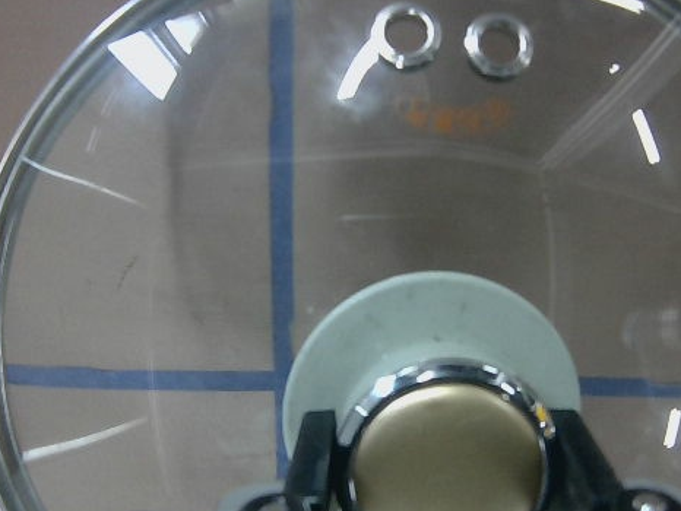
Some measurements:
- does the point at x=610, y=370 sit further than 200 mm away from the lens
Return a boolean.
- True
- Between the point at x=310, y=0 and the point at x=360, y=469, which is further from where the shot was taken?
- Looking at the point at x=360, y=469 and the point at x=310, y=0, the one further back is the point at x=310, y=0.
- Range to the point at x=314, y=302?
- The camera depth at the point at x=314, y=302 is 309 mm.
